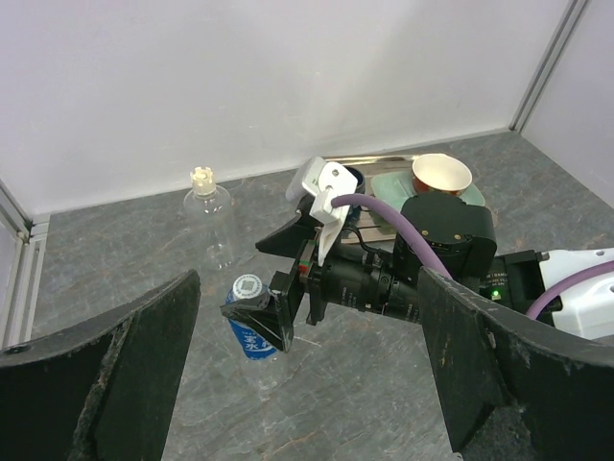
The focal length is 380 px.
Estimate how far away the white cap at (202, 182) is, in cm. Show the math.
True span ≈ 3.8 cm
Edges: (200, 167), (205, 194)
Span in the image = √((205 - 200)² + (194 - 167)²) = 27 px
Depth = focal length × true span / span in the image = 380 × 3.8 / 27 = 53.5 cm
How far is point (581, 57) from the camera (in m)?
0.829
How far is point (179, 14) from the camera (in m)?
0.584
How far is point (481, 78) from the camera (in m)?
0.878
